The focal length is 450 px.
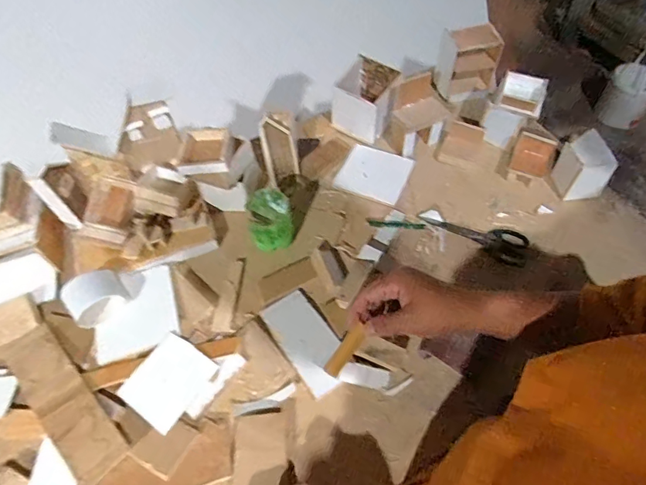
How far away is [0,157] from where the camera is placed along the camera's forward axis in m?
0.99

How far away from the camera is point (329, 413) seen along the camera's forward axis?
1.657ft

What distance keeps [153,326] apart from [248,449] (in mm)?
190

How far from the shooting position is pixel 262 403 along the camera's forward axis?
1.705 feet

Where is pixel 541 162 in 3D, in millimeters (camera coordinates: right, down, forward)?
(336, -123, 663)

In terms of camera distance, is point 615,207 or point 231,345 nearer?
point 231,345

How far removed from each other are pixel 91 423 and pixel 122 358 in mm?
78

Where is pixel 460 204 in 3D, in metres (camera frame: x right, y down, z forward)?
(0.203, -0.057, 0.648)

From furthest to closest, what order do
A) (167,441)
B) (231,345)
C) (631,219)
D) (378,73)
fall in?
(378,73) > (631,219) > (231,345) > (167,441)

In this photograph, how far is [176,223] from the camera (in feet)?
2.06

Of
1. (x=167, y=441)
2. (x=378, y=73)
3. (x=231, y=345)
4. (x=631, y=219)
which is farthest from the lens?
(x=378, y=73)

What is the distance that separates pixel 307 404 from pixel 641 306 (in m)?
0.35

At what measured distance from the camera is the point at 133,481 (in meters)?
0.48

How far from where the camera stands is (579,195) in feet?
2.09

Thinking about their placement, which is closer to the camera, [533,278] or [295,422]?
[295,422]

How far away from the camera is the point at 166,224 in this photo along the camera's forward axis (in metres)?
0.63

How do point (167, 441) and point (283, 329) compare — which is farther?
point (283, 329)

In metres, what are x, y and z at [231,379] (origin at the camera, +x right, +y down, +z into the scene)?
(-0.102, 0.153, 0.530)

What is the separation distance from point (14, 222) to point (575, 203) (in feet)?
2.46

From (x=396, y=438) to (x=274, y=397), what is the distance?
0.461 feet

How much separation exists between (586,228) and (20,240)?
74.7 cm

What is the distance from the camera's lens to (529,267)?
574mm

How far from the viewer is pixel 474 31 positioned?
69.0 centimetres
